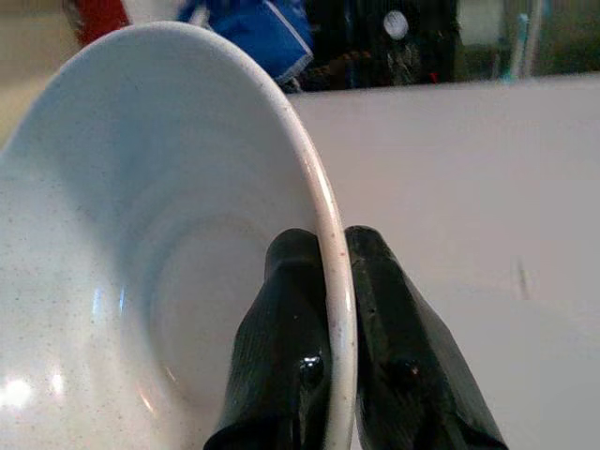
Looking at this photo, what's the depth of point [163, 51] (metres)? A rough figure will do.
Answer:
approx. 0.10 metres
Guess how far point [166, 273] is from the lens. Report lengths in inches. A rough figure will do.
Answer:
approx. 6 inches
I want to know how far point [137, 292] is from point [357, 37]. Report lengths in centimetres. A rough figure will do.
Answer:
approx. 91 centimetres
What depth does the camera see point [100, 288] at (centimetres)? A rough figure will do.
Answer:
approx. 15 centimetres
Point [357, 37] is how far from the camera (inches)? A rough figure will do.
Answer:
approx. 36 inches
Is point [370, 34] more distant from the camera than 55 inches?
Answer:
no
